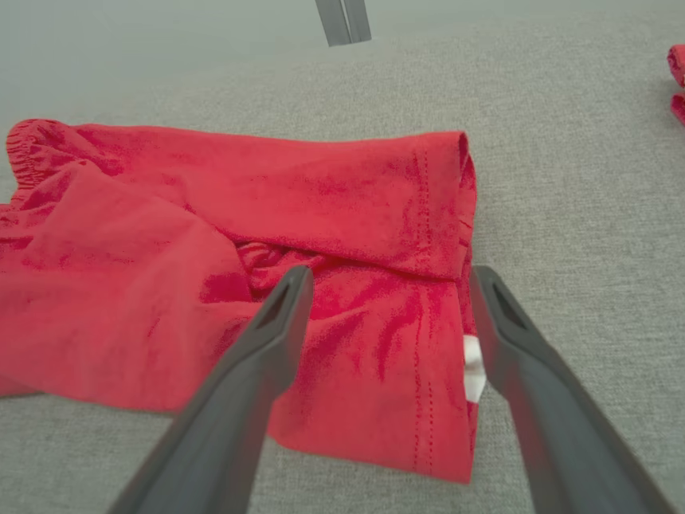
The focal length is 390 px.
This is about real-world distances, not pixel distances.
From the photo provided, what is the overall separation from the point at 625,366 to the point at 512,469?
0.059 metres

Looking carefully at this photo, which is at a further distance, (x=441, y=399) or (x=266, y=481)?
(x=266, y=481)

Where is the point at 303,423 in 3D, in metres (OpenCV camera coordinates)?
(-0.014, 0.062, 0.149)

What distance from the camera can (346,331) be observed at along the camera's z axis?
0.151 metres

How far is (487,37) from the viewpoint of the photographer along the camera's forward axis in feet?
1.025

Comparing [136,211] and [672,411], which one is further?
[136,211]

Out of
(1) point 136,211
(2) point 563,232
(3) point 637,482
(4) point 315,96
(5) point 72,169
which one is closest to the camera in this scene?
(3) point 637,482

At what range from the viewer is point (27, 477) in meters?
0.186

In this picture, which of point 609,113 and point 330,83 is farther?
point 330,83

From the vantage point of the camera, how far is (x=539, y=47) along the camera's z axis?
0.916ft

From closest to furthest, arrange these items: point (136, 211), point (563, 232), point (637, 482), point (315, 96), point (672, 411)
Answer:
point (637, 482)
point (672, 411)
point (563, 232)
point (136, 211)
point (315, 96)

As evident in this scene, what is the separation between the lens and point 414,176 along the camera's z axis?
0.154 m

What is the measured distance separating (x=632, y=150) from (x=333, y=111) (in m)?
0.189

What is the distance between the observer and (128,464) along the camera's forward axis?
0.175 m

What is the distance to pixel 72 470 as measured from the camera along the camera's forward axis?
0.181 m

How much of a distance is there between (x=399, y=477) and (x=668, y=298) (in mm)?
130

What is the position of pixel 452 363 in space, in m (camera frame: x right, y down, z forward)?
(0.040, 0.038, 0.139)

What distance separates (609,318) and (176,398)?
173mm

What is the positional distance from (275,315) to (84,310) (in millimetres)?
140

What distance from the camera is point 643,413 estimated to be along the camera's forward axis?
0.133m

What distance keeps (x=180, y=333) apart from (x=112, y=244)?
0.081 metres

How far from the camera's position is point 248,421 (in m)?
0.070

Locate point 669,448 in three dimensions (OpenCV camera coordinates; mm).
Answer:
(113, 66, 126)
